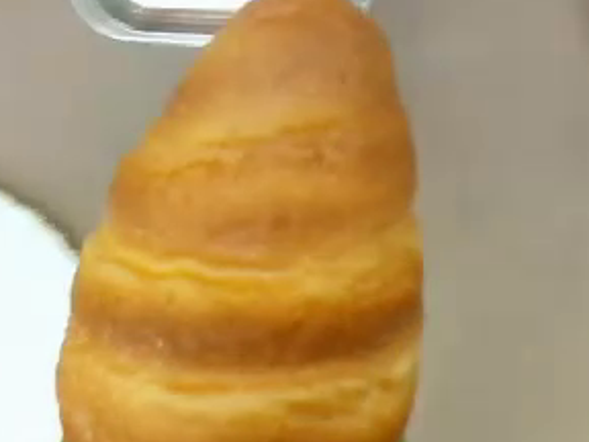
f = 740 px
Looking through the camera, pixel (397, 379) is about eleven centimetres away.
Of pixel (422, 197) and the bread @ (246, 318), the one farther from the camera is pixel (422, 197).
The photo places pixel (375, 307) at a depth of ten centimetres.
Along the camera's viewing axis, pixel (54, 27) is thirty-six centimetres out.
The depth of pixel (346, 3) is eleven centimetres.
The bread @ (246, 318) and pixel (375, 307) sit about two centimetres from each other.
